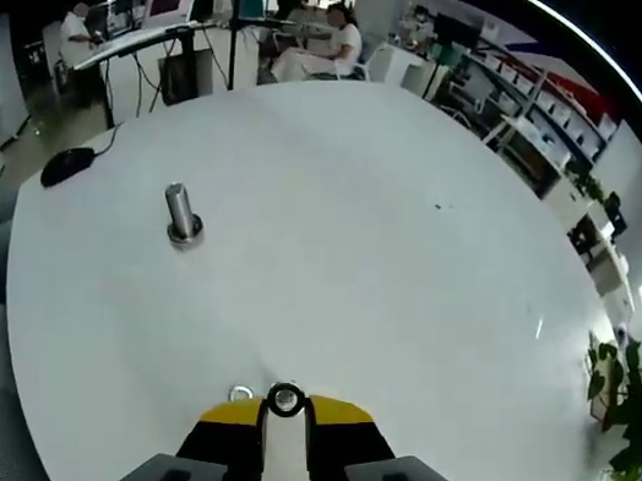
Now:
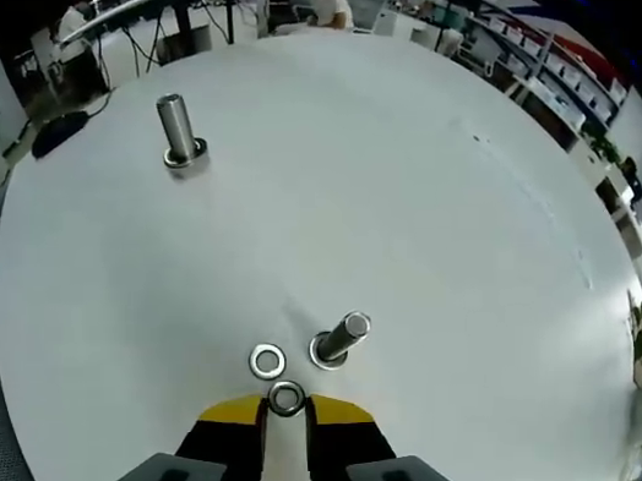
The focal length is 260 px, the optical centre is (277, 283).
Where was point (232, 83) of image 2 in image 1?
[226, 145]
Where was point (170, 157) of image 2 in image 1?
[172, 231]
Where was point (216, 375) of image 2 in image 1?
[207, 406]
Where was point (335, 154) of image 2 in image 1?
[305, 235]
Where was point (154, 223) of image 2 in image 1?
[160, 287]
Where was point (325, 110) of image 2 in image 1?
[304, 186]
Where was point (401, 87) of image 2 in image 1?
[379, 152]
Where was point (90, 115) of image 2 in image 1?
[96, 154]
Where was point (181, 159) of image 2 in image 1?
[182, 236]
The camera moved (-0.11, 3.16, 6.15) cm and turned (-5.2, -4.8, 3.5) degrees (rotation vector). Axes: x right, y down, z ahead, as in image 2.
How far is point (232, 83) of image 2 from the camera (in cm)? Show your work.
Same point in image 1: (226, 145)
Lens distortion: too large to triangulate
Estimated depth ≈ 25.9 cm
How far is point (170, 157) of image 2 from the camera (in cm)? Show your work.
Same point in image 1: (172, 231)
Lens distortion: too large to triangulate
Estimated depth ≈ 17.2 cm
